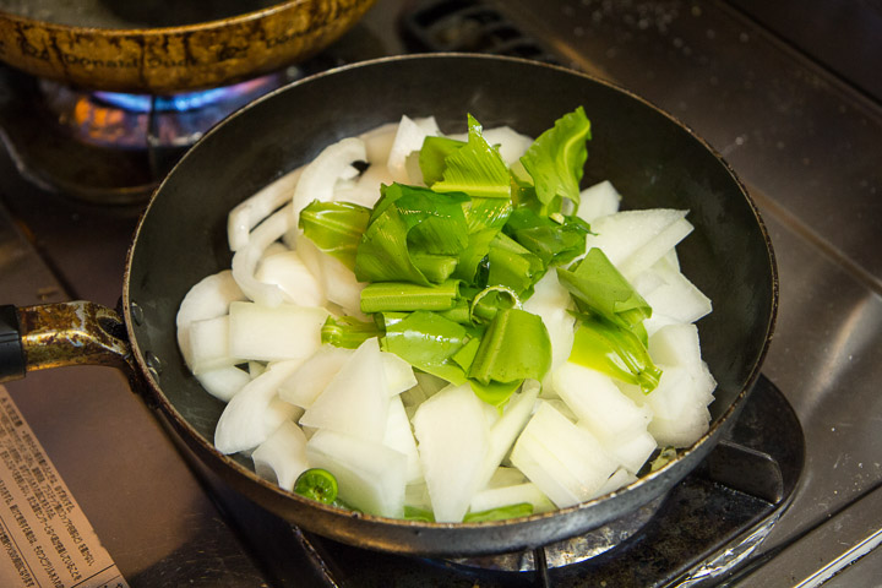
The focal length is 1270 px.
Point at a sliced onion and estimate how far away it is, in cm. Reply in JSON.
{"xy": [255, 256], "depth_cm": 55.9}
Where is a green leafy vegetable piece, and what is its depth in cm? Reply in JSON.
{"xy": [409, 233], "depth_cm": 51.0}
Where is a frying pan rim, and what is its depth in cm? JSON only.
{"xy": [495, 523], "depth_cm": 43.8}
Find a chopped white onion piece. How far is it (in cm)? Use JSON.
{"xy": [452, 448], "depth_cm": 48.3}
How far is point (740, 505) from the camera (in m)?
0.524
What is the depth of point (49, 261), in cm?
62.2
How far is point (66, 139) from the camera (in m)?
0.663
